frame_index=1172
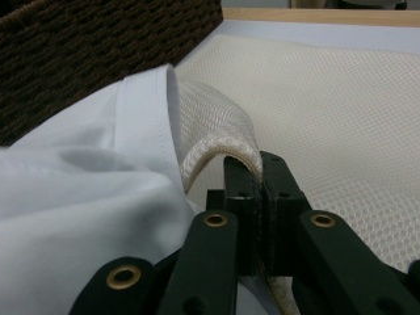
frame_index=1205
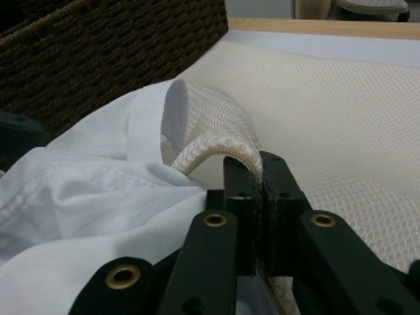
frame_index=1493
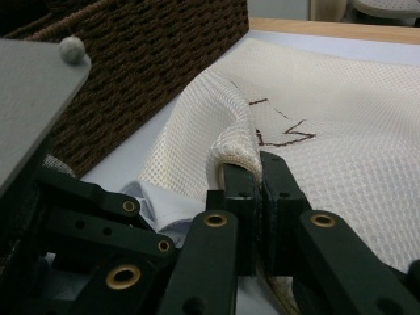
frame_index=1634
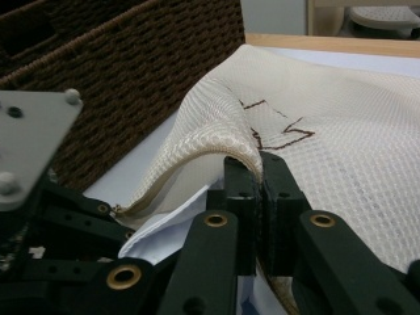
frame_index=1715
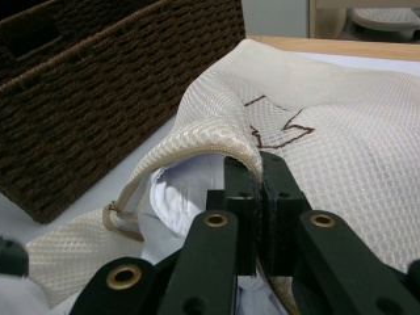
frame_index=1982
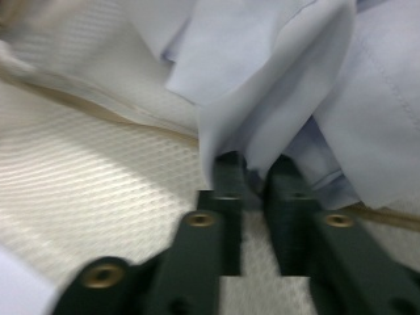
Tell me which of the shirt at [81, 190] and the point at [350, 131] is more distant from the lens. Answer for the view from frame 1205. The point at [350, 131].
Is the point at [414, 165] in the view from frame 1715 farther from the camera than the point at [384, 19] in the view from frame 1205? No.
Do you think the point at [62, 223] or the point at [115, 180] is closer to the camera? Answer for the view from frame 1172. The point at [62, 223].
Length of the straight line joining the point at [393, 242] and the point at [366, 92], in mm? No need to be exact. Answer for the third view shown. 187 mm.
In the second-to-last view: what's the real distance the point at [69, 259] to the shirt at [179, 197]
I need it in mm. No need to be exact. 130 mm.
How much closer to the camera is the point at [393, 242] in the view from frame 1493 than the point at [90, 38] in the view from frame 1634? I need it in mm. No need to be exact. 125 mm.
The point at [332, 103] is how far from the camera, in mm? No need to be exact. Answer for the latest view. 95 mm.
